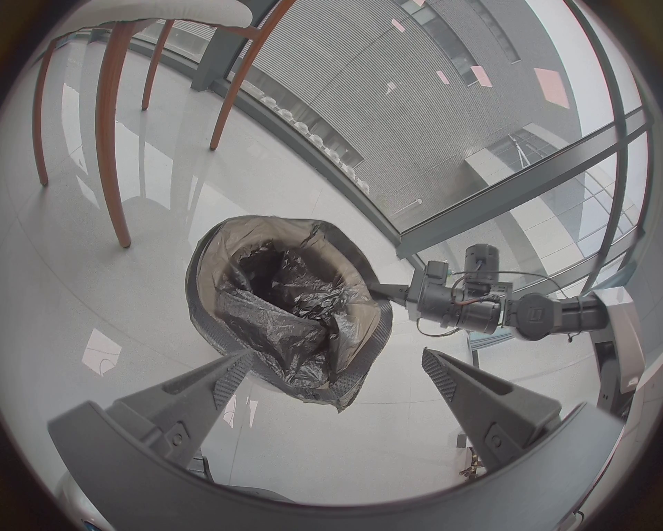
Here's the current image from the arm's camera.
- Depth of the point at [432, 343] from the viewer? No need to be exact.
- 101 centimetres
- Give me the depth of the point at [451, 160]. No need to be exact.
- 66 centimetres
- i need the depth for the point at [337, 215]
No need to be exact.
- 78 centimetres
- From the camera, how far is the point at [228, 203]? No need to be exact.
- 43 centimetres
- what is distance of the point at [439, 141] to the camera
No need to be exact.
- 60 centimetres
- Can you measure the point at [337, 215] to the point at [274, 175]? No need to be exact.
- 32 centimetres
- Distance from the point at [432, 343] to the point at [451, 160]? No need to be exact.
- 104 centimetres
